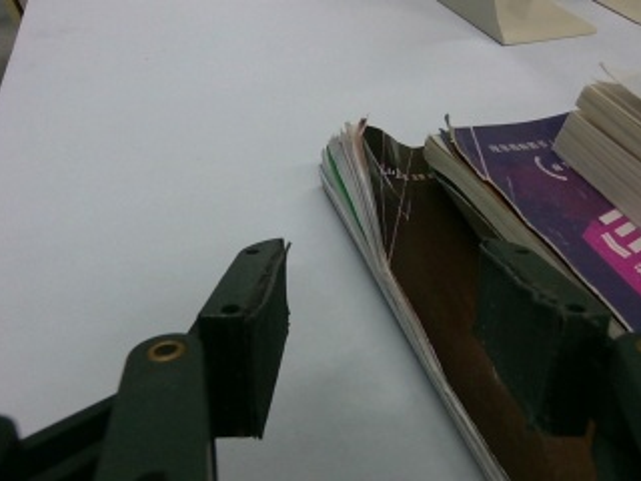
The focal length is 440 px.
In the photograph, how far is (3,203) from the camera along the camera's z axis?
178 mm

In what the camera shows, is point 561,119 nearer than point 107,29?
Yes

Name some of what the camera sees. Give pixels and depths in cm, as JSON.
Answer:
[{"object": "purple book", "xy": [585, 215], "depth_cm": 13.4}]

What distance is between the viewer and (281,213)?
17.2 cm

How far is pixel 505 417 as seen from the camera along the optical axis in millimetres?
110

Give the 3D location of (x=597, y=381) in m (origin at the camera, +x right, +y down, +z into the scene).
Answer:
(0.044, 0.022, 0.065)

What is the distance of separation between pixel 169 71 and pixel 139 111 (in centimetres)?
4.3

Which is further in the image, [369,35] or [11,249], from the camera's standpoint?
[369,35]

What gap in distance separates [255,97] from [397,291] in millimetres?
148

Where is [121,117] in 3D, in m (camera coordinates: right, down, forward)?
(-0.097, -0.060, 0.218)

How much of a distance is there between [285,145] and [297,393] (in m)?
0.118

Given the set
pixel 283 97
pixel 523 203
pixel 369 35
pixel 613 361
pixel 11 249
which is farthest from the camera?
pixel 369 35

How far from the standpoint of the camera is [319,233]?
16.5cm

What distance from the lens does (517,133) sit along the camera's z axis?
0.163m

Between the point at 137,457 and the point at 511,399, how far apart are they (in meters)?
0.097

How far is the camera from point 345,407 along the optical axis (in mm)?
120

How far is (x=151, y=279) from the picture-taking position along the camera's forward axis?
15.1 cm

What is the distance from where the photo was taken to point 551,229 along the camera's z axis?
0.126 meters
